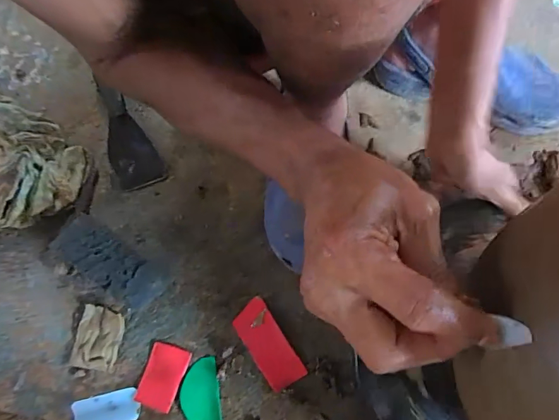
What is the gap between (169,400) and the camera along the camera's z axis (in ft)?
1.545

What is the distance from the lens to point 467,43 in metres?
0.362

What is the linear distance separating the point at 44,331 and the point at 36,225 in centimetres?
13.3

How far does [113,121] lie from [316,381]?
1.446 feet

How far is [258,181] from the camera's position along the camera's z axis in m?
0.555

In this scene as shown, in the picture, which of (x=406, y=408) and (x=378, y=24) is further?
(x=406, y=408)

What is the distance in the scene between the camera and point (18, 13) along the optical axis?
66.4 centimetres

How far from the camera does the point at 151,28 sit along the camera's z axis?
329 millimetres

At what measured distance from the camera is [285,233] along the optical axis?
49.0cm

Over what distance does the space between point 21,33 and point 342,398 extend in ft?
2.233

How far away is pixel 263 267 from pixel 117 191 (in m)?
0.222

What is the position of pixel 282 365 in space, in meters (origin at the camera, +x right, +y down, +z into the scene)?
(0.005, 0.189, 0.474)

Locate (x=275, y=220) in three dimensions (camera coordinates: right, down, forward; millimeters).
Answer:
(-3, 15, 504)

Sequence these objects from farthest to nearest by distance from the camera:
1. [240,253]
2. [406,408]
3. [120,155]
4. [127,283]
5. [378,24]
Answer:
[120,155] > [240,253] > [127,283] > [406,408] > [378,24]

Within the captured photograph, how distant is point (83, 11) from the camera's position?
0.289 metres

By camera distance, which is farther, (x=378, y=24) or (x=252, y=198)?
(x=252, y=198)

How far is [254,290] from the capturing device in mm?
509

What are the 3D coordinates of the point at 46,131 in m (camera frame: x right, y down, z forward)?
(-0.307, -0.101, 0.586)

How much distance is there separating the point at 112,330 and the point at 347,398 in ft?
0.977

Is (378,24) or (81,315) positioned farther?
(81,315)

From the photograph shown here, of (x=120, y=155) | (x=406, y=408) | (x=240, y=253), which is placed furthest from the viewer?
(x=120, y=155)

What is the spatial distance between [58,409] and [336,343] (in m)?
0.333

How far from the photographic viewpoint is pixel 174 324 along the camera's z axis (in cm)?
50.5
